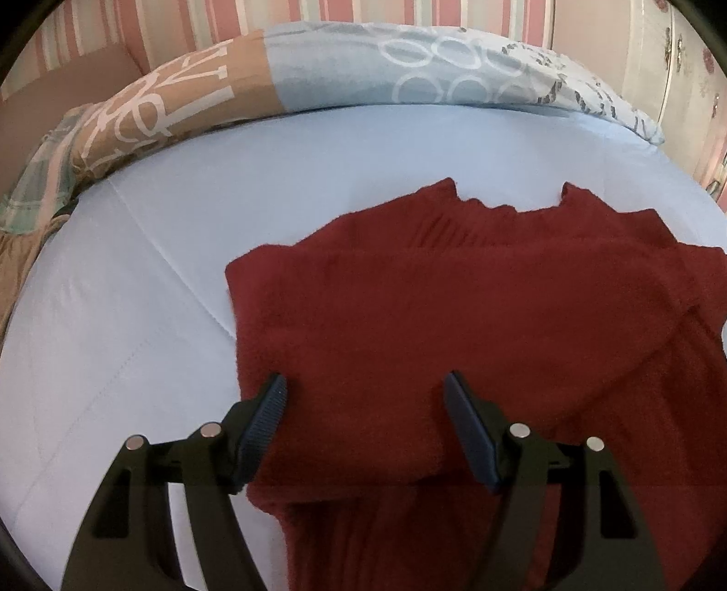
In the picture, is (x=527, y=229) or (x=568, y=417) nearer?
(x=568, y=417)

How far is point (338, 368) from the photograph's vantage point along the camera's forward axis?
120mm

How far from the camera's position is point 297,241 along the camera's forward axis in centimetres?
20.7

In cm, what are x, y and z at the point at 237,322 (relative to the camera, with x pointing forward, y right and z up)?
(14.0, -6.7, -1.4)

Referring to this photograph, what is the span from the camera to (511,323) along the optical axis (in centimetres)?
13.2

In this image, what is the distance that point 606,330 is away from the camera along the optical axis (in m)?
0.12

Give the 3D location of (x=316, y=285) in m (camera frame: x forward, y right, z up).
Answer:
(0.148, -0.025, 0.005)

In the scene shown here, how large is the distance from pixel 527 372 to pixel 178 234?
29.8 cm

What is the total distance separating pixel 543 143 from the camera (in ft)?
1.04

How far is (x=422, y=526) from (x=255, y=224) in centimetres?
23.9

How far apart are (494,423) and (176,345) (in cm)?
18.6

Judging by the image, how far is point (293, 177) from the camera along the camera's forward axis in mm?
267

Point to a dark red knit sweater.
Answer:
(455, 319)

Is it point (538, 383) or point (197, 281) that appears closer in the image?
point (538, 383)

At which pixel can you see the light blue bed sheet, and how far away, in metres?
[133, 319], 0.173 metres

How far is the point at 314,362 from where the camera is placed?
122 millimetres

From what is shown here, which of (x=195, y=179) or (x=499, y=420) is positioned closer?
(x=499, y=420)

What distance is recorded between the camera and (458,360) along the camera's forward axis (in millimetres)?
122

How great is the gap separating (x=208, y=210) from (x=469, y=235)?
0.797 feet

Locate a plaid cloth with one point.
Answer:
(36, 180)
